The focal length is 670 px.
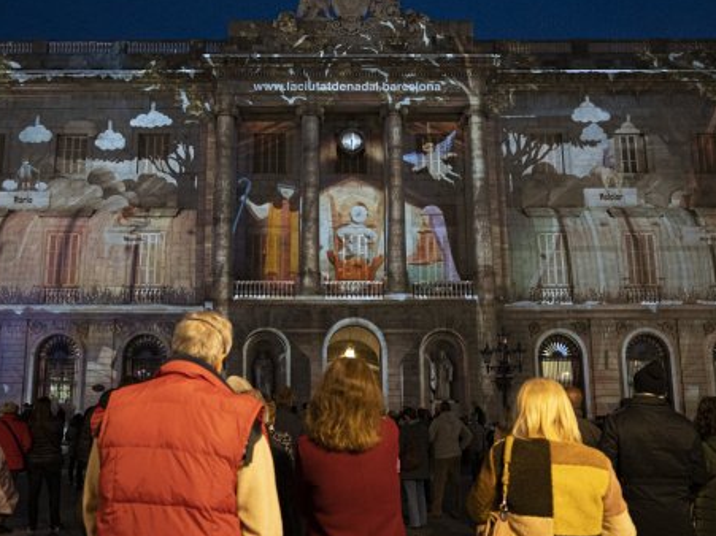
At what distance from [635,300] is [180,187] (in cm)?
1888

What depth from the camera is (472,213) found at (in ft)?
87.2

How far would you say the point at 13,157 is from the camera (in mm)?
27421

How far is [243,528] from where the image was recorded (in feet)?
9.69

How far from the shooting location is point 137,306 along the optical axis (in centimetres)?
2585

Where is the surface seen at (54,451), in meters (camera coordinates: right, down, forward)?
(-4.79, 2.90, 10.49)

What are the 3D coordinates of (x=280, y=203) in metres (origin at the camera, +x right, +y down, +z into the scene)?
(-3.24, -2.67, 27.91)

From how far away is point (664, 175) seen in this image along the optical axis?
2780 cm

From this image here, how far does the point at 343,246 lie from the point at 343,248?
0.07 meters

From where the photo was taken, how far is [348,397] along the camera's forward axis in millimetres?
3359

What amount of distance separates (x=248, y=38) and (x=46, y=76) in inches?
335

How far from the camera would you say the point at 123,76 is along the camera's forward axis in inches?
1092

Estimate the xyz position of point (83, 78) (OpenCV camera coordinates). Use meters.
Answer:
(-11.31, -7.80, 27.74)

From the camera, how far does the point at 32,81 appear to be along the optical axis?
27.8m

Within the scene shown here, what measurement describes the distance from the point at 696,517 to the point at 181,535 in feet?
14.2

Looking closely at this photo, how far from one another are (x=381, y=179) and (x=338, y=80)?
14.3 feet

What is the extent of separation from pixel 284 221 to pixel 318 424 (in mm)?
24690

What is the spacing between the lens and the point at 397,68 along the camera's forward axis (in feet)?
88.2
